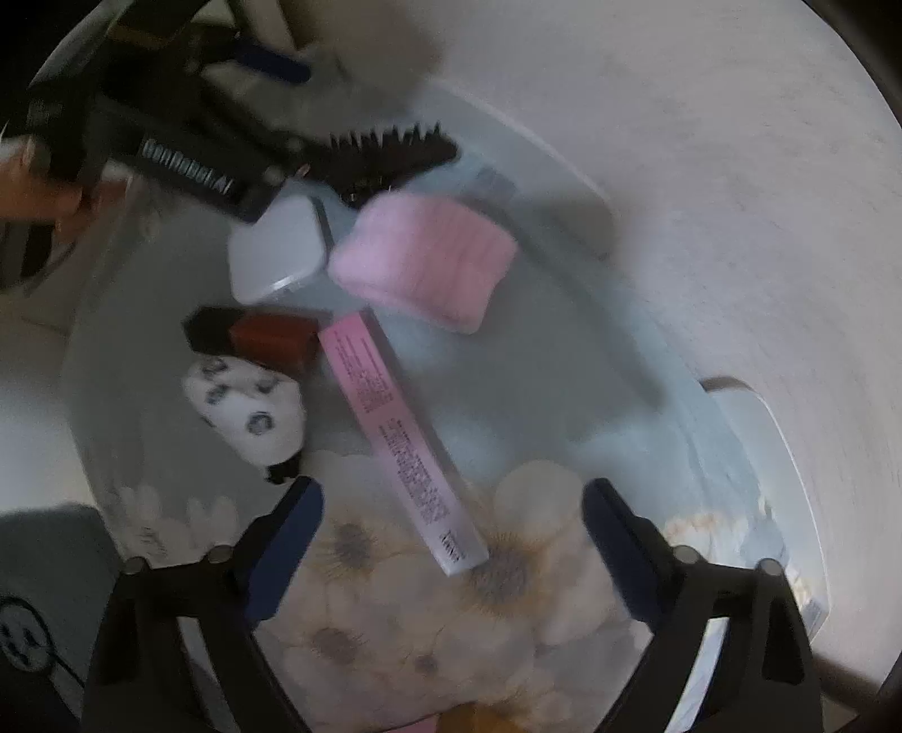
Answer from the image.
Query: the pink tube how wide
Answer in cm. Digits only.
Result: 2.4
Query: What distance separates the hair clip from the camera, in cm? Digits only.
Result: 16.2
